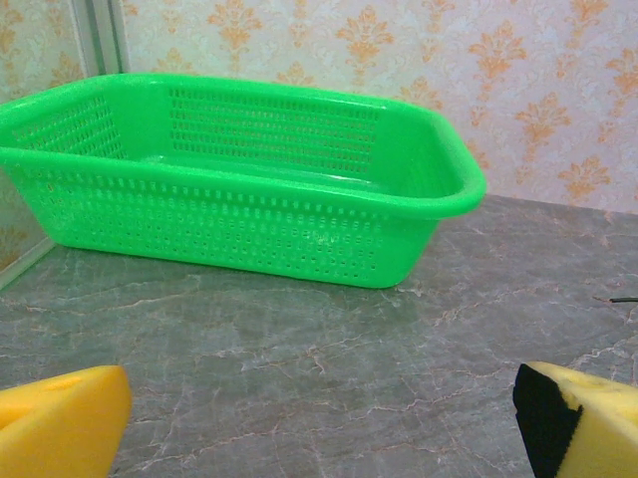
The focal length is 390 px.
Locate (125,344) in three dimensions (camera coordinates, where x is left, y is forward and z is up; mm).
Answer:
(119, 244, -65)

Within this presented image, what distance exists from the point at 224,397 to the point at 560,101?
45.3 centimetres

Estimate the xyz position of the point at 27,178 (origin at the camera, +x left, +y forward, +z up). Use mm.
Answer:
(190, 258, 41)

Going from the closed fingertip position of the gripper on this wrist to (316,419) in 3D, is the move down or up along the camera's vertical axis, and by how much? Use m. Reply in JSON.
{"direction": "down", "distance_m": 0.064}

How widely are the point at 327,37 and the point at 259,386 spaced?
1.204 feet

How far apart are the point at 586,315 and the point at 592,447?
292 millimetres

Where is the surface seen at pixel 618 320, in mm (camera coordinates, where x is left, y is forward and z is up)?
(-240, 306, -63)

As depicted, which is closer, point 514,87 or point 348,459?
point 348,459

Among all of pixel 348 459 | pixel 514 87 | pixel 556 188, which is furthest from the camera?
pixel 556 188

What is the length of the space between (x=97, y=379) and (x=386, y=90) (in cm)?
43.2

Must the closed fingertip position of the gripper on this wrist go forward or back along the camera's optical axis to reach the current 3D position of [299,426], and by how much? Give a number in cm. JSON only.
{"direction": "forward", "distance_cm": 11.5}

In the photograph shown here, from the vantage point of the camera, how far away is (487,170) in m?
0.476

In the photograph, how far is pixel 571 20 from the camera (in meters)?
0.389

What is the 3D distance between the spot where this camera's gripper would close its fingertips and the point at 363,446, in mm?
133

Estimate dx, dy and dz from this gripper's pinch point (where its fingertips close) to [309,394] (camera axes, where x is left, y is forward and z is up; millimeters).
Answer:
(4, 132, -55)

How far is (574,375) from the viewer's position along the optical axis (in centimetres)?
8.2

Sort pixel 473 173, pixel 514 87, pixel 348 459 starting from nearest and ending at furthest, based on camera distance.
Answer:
pixel 348 459
pixel 473 173
pixel 514 87

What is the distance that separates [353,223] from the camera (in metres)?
0.250

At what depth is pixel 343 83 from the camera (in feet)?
1.464

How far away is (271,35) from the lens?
0.430m

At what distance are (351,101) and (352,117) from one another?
0.057 feet

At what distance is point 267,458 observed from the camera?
19.3cm

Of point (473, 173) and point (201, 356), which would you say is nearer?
point (201, 356)

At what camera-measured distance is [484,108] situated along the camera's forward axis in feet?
1.448

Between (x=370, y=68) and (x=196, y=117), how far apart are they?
0.681 feet

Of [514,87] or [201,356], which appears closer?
[201,356]

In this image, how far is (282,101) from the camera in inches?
17.55
